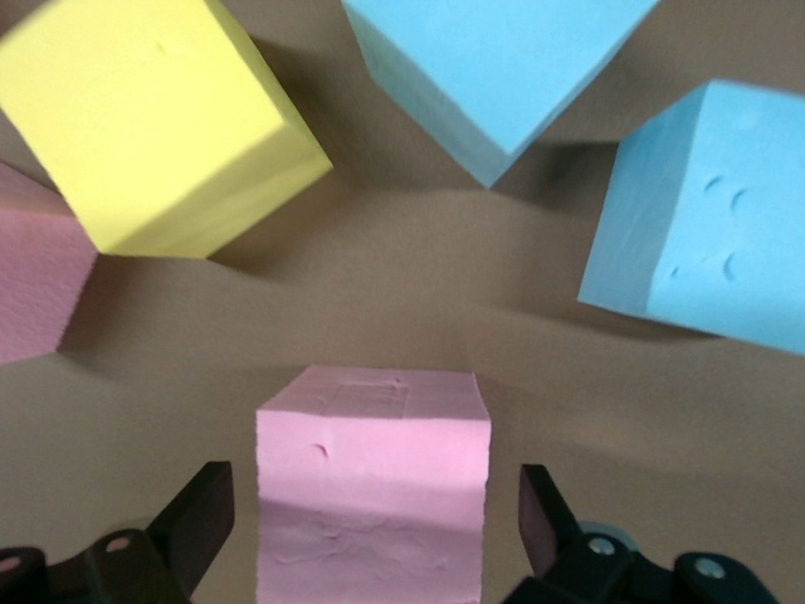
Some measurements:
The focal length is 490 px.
The distance separating the pink block at pixel column 374, row 483 from the fingertips is 38 millimetres.
